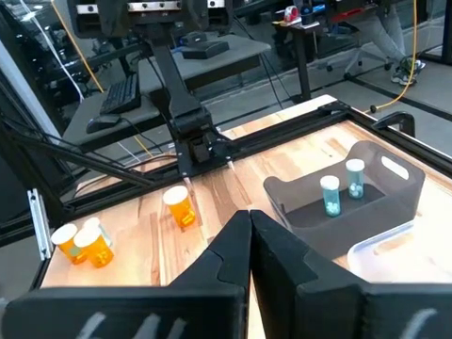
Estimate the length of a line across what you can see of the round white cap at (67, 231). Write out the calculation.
True span ≈ 4.8 cm
Endpoints: (51, 240), (76, 227)
Apparent span = √((76 − 51)² + (240 − 227)²) = 28 px
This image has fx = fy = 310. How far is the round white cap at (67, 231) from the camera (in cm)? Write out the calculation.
Distance = focal length × true span ÷ apparent span = 310 × 4.8 ÷ 28 = 53.1 cm
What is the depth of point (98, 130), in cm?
98.5
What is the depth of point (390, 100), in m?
2.408
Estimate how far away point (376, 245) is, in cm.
42.1
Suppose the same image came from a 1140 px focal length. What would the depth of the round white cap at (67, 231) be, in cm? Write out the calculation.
Distance = focal length × true span ÷ apparent span = 1140 × 4.8 ÷ 28 = 195.4 cm
